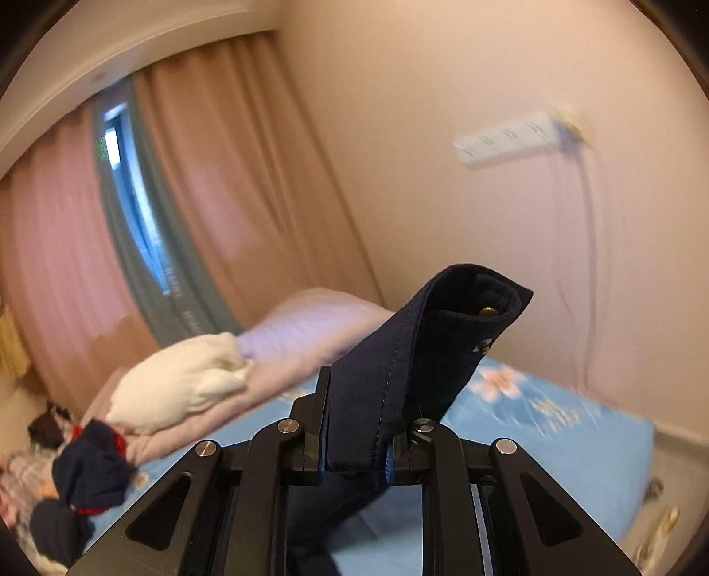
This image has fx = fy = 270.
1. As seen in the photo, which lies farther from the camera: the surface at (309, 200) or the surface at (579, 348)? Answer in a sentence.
The surface at (309, 200) lies farther out.
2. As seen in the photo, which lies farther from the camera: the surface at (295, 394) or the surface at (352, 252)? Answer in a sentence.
The surface at (352, 252) lies farther out.
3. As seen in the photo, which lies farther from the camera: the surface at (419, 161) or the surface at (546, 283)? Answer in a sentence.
The surface at (419, 161) lies farther out.
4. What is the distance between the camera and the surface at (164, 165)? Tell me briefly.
Somewhere near 102 cm.
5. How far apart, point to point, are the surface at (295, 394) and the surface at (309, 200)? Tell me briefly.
Estimated: 108 cm.
